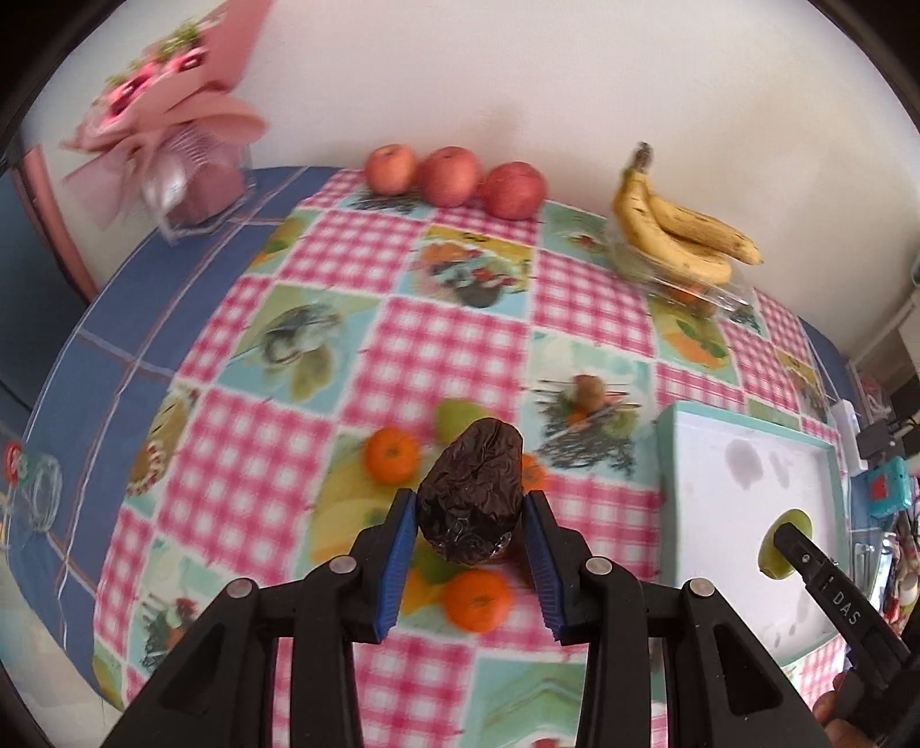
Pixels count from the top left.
Would you say the orange located at [393, 455] is wider than 2 centimetres?
Yes
Between the dark wrinkled fruit located at [470, 489] and the orange located at [393, 455], what's closest to the camera?
The closer one is the dark wrinkled fruit.
